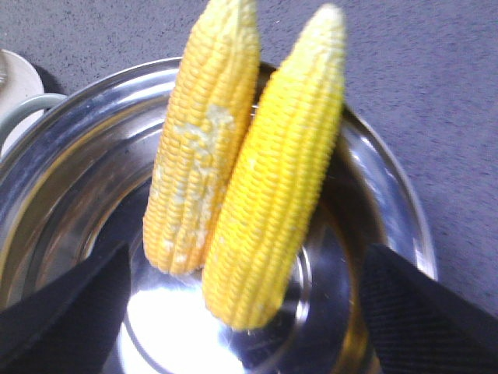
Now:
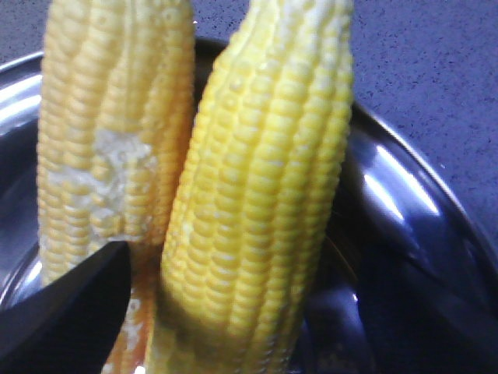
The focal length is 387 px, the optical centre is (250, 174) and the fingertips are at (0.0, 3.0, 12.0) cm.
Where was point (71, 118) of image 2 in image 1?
[196, 96]
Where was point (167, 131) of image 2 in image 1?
[241, 110]
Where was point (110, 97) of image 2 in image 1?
[218, 87]
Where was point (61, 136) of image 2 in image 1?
[187, 106]
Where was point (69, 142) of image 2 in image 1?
[192, 109]
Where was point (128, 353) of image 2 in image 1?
[197, 250]
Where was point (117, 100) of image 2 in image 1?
[221, 89]
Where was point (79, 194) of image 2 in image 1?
[192, 139]
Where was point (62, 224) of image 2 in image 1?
[178, 157]
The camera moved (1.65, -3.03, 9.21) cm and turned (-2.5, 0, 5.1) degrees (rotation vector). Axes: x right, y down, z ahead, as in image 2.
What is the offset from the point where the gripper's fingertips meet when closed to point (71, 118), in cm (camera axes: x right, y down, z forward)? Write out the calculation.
Same point in image 1: (196, 96)
Lens distortion: small
Without the rotation = (196, 96) rotated by (2.5, 0, -5.1) degrees = (188, 83)
Shift in x = 188 - 71 = 117 px
Pixels from centre = 188 - 250 = -62 px
Depth = (focal length * move right - pixels from centre * move ahead) / shift = (387 * 1.65 - (-62) * 9.21) / 117 = (638.55 - (-571.02)) / 117 = 1209.57 / 117 = 10.3 cm
Right of the camera = (x - centre x) * depth / focal length = (71 - 250) * 10.3 / 387 = -4.8 cm
Down from the camera = (y - centre y) * depth / focal length = (118 - 174) * 10.3 / 387 = -1.5 cm
Offset = (right, down, depth) - fingertips = (-4.8, -1.5, 10.3) - (0.0, 3.0, 12.0) = (-4.8, -4.5, -1.7) cm
Between the fingers? no
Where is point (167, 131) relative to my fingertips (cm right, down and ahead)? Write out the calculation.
Same point in image 1: (241, 110)
Lens distortion: small
Without the rotation = (241, 110) rotated by (2.5, 0, -5.1) degrees = (234, 94)
Shift in x = 234 - 167 = 67 px
Pixels from centre = 234 - 250 = -16 px
Depth = (focal length * move right - pixels from centre * move ahead) / shift = (387 * 1.65 - (-16) * 9.21) / 67 = (638.55 - (-147.36)) / 67 = 785.91 / 67 = 11.7 cm
Right of the camera = (x - centre x) * depth / focal length = (167 - 250) * 11.7 / 387 = -2.5 cm
Down from the camera = (y - centre y) * depth / focal length = (131 - 174) * 11.7 / 387 = -1.3 cm
Offset = (right, down, depth) - fingertips = (-2.5, -1.3, 11.7) - (0.0, 3.0, 12.0) = (-2.5, -4.3, -0.3) cm
Between the fingers? no
